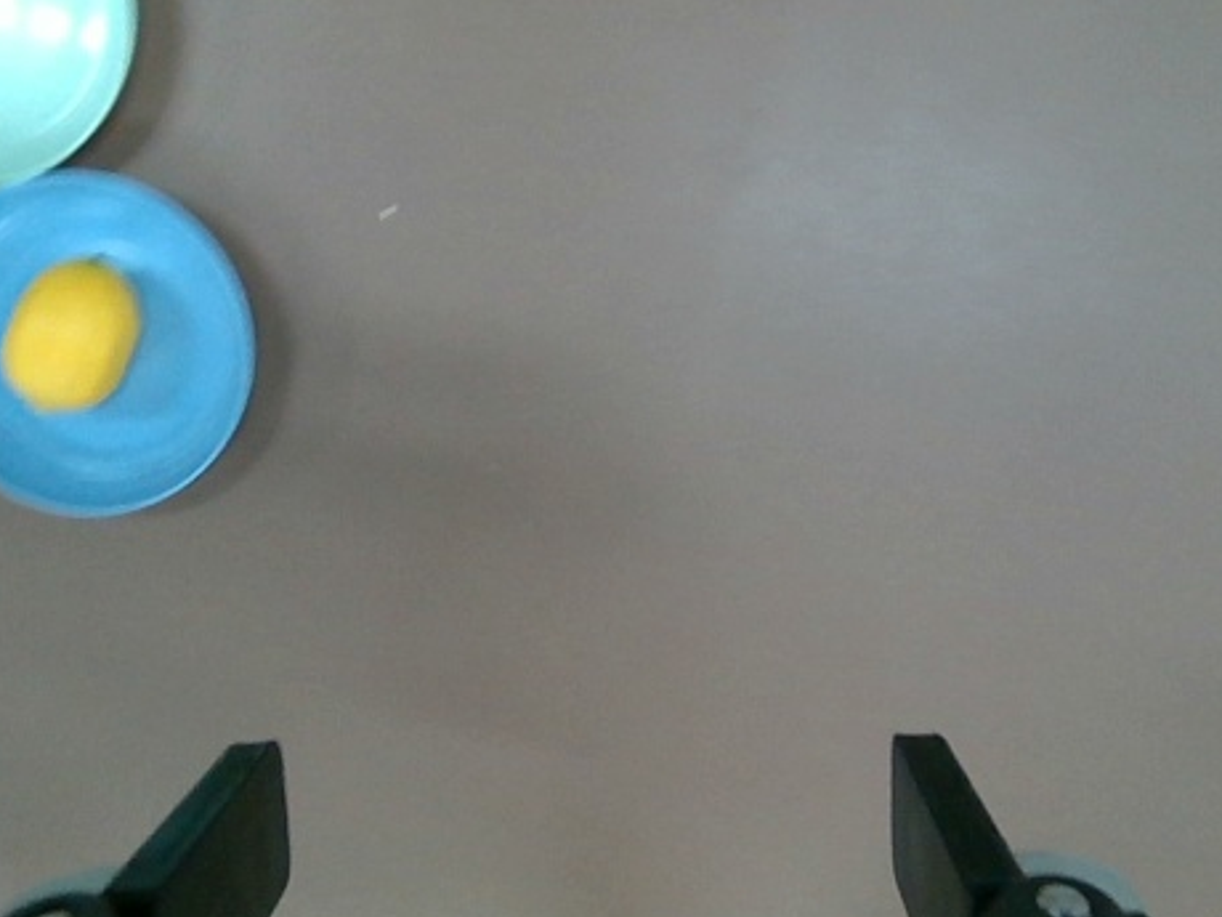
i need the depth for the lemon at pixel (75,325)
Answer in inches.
Close to 22.1 in.
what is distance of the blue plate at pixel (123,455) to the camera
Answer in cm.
About 61.8 cm from the camera.
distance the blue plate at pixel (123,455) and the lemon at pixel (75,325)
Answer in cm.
Just about 9.4 cm.
